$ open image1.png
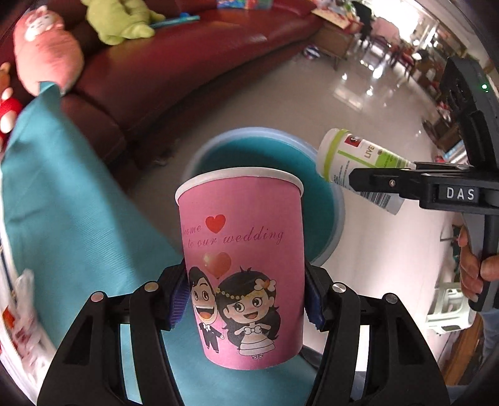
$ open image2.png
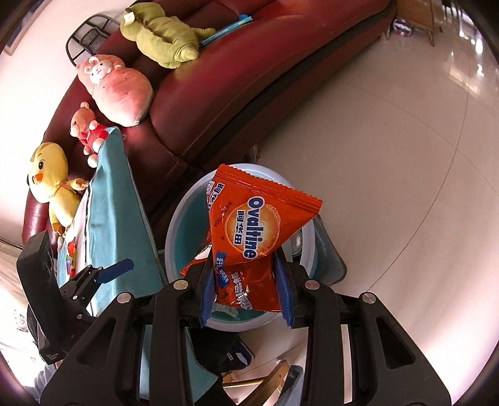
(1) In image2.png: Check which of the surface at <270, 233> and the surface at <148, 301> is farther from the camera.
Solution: The surface at <270, 233>
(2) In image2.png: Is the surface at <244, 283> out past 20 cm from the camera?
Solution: Nope
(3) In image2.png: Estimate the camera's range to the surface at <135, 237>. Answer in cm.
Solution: About 29.1 cm
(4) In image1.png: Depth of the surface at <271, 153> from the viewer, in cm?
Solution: About 32.4 cm
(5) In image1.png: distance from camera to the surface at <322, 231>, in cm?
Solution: About 28.1 cm
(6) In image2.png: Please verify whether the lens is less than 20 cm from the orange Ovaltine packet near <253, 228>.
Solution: Yep
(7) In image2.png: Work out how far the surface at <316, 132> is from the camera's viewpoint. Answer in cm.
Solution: About 71.6 cm
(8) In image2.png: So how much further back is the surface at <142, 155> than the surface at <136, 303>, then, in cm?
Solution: About 46.9 cm
